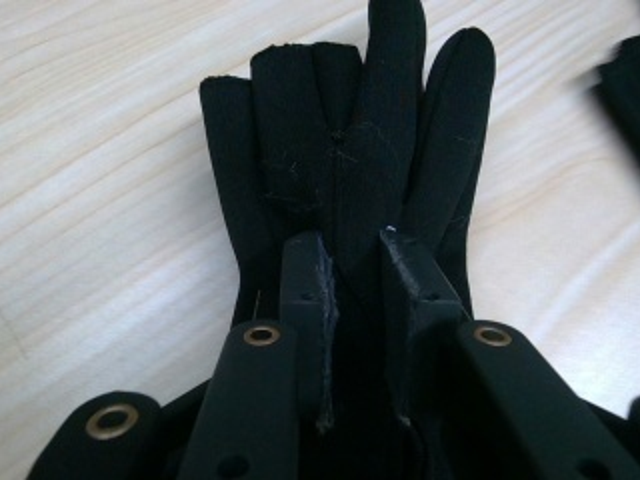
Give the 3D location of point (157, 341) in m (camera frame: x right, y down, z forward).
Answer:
(-0.050, 0.031, 0.132)

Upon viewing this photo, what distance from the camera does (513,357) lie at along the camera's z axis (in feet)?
0.217

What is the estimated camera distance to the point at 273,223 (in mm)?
102

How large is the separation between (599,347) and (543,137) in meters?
0.081

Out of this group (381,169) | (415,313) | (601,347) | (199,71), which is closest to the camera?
(415,313)

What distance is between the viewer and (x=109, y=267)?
0.456 feet

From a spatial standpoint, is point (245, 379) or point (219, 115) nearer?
point (245, 379)

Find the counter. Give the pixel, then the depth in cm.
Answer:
[39,201], 14.5 cm

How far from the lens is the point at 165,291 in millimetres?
138

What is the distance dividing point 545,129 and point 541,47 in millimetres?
44

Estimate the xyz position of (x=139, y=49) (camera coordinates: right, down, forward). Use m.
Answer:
(-0.073, -0.077, 0.172)

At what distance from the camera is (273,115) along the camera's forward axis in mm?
108

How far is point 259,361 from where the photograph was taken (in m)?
0.064

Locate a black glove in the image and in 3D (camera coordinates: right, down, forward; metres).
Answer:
[357, 131], at (0.009, -0.026, 0.103)

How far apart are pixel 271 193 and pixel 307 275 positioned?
0.088ft

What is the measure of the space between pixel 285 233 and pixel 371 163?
2.6 centimetres

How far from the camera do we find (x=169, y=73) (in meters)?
0.169

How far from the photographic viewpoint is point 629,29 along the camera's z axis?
197 mm

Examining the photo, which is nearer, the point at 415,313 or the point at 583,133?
the point at 415,313
